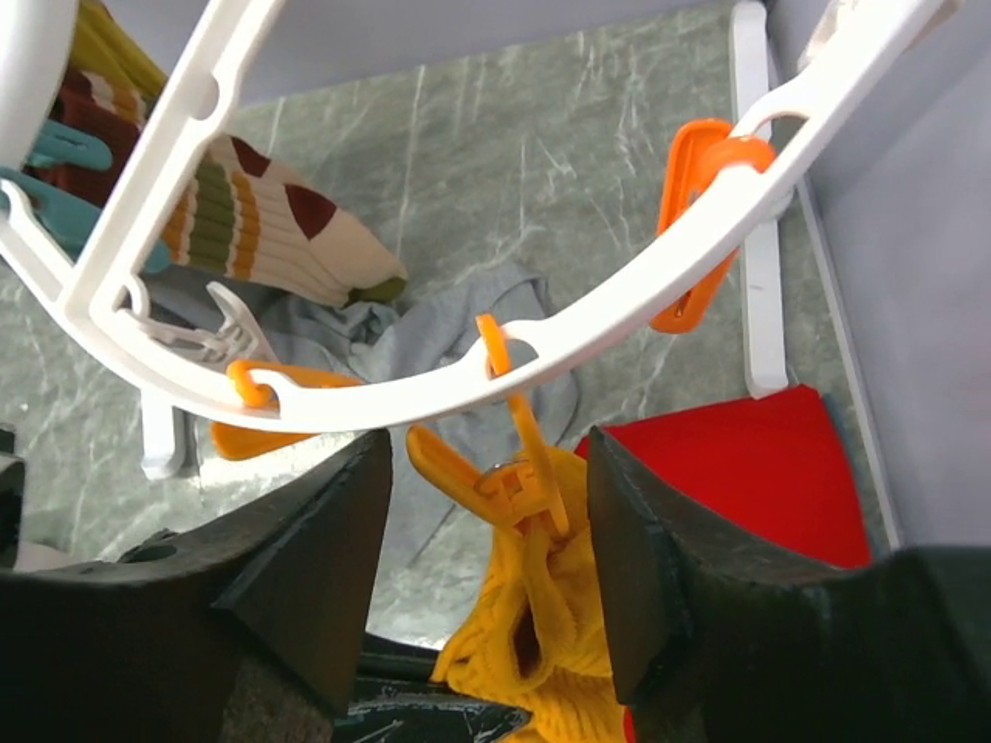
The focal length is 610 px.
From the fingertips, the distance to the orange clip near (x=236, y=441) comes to 6.4 centimetres.
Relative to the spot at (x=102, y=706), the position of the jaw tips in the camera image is higher.
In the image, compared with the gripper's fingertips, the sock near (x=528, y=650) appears lower.
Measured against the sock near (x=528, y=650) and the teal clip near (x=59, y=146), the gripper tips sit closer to the sock.
